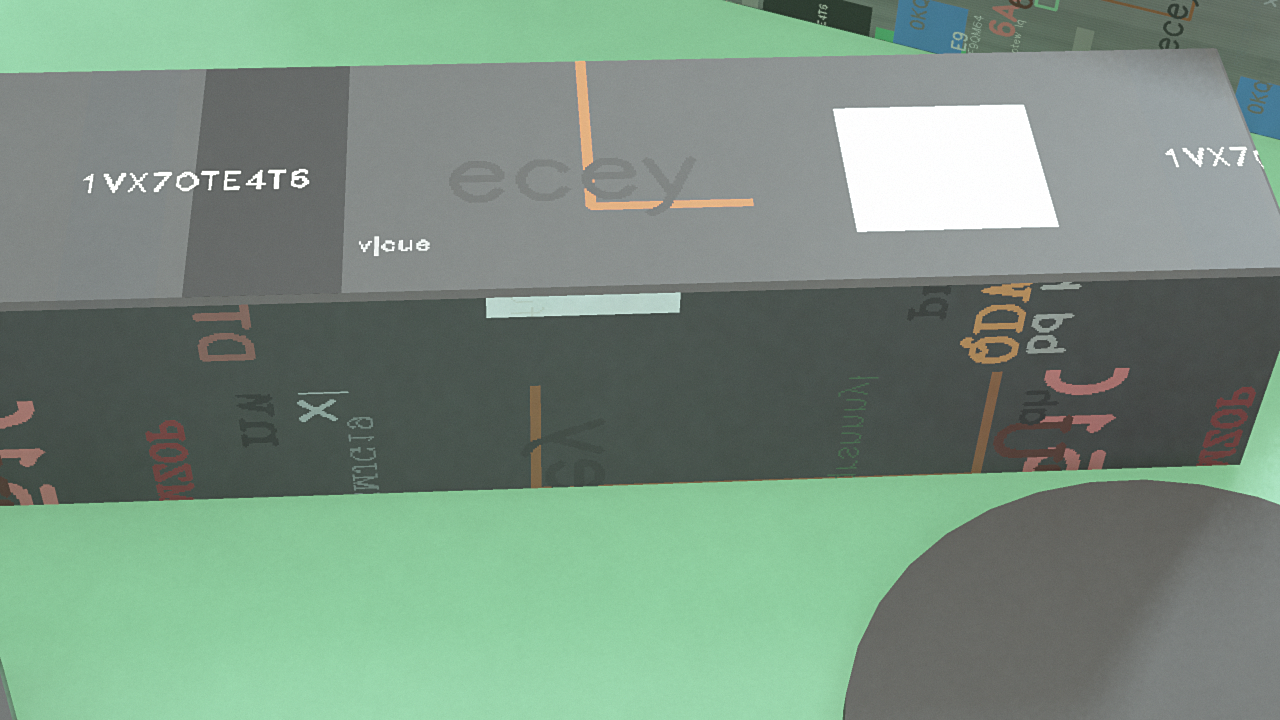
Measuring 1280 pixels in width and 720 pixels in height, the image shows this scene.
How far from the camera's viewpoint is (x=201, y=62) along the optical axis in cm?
36.7

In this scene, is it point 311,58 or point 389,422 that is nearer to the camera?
point 389,422

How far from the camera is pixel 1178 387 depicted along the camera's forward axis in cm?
29.8

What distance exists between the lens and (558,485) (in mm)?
304

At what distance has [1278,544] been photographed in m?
0.30

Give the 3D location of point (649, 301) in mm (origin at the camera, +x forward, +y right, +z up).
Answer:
(279, 1, 7)

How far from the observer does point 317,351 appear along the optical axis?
0.923 ft

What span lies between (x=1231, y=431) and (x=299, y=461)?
12.9 cm

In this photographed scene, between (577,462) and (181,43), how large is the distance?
119 millimetres

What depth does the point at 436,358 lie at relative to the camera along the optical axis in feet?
0.93

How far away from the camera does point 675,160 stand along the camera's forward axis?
0.29 meters

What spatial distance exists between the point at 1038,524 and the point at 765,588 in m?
0.04

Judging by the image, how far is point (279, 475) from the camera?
298 millimetres

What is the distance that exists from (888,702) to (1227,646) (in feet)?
0.15

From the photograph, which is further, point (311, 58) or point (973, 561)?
point (311, 58)

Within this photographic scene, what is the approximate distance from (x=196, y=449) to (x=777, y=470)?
0.08m

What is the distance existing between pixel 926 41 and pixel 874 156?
8.2 centimetres

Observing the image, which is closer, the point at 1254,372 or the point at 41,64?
the point at 1254,372

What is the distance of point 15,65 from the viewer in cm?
36.5

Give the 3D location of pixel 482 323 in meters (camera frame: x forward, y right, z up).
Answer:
(0.280, -0.020, 0.005)

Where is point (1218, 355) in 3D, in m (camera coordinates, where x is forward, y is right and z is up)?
(0.293, 0.078, 0.001)
